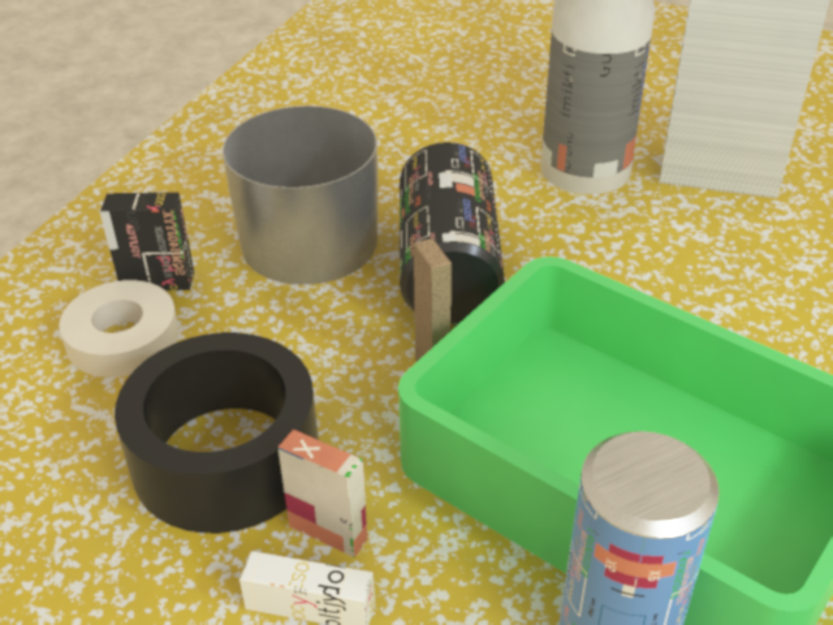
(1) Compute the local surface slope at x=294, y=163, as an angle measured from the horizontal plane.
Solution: 88°
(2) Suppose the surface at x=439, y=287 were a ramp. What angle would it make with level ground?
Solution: 90°
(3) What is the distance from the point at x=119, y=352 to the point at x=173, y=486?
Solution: 13 centimeters
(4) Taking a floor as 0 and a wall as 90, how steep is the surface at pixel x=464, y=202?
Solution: 16°
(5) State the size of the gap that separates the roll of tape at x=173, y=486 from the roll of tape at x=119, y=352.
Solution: 4 centimeters
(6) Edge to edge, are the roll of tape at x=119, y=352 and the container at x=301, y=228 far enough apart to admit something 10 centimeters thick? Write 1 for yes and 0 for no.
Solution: 0
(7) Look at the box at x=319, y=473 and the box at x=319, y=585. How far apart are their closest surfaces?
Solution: 2 centimeters
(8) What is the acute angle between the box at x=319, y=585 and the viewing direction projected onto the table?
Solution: 78°
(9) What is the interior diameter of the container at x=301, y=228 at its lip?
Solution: 10 centimeters
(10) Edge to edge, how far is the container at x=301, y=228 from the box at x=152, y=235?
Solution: 3 centimeters
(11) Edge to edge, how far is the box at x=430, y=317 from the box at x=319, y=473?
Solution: 11 centimeters
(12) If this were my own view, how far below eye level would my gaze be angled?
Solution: 41°
